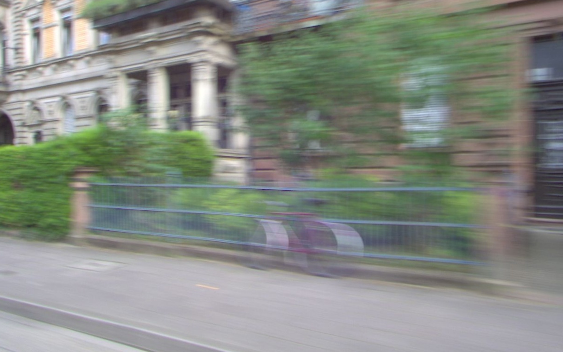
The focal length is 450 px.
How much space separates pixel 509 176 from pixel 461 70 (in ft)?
4.26

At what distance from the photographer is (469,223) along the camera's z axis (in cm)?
571

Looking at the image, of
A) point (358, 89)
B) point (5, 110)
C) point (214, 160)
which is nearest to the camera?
point (358, 89)

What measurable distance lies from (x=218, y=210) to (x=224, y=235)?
0.48m

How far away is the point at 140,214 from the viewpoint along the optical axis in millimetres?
8107

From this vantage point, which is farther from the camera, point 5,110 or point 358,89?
point 5,110

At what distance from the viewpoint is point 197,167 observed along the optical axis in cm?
1146

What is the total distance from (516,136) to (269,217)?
6.75m

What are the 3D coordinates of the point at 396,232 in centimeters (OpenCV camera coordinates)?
(222, 106, 889)

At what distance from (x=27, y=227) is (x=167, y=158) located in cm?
373

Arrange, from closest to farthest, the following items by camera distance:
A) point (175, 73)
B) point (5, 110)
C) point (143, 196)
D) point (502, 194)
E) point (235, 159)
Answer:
point (502, 194) < point (143, 196) < point (235, 159) < point (175, 73) < point (5, 110)

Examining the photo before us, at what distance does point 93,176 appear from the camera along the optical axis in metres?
8.91

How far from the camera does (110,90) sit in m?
17.4

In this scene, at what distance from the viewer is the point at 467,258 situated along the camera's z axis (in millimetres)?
6576

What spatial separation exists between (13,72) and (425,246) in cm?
2070

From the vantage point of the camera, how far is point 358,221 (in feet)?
23.0

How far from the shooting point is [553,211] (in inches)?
401

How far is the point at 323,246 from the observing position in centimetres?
644

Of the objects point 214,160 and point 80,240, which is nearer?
point 80,240

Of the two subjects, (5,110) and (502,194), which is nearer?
(502,194)

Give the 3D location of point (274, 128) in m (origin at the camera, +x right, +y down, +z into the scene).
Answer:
(-0.13, -0.78, 7.83)

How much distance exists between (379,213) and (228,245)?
239cm

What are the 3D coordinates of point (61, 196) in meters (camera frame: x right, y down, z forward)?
(-4.38, 0.40, 8.91)
